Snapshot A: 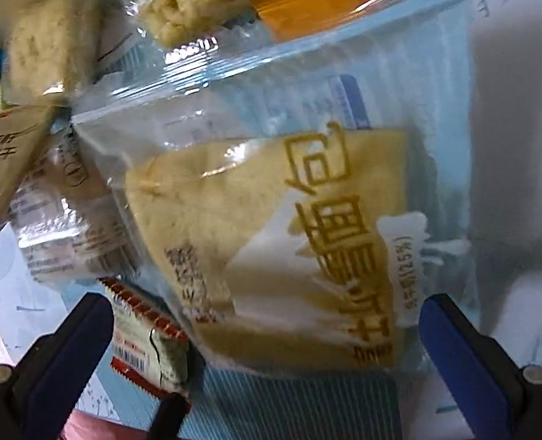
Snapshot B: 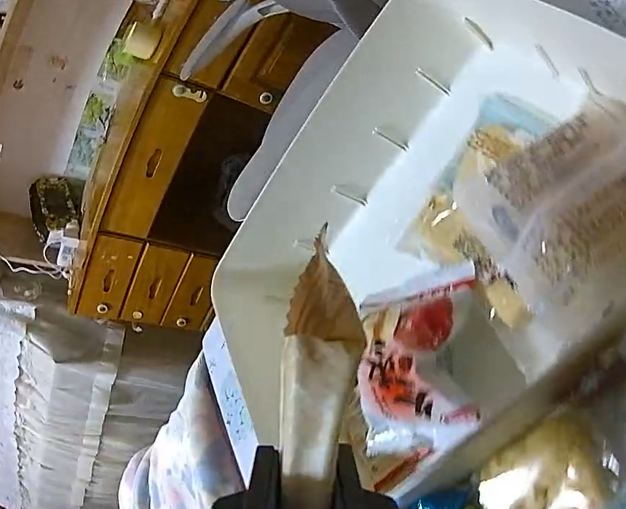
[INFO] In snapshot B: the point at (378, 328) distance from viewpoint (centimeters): 25.4
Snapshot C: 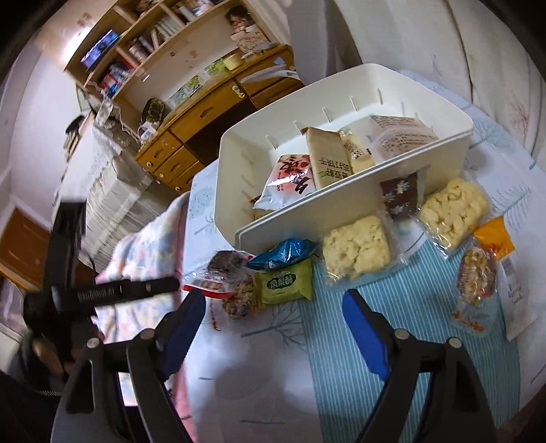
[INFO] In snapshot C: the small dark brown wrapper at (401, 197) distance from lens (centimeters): 17.3
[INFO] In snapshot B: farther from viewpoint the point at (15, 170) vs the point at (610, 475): point at (15, 170)
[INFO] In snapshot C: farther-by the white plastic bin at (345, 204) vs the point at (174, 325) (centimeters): 10.9
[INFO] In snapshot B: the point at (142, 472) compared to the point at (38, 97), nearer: point at (142, 472)
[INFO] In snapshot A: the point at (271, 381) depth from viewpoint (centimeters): 16.9
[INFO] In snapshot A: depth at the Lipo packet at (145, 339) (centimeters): 17.5
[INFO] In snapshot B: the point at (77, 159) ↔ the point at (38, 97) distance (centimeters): 30.3
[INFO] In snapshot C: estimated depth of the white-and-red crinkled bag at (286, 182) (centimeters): 24.2
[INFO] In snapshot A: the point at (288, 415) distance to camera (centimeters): 17.1
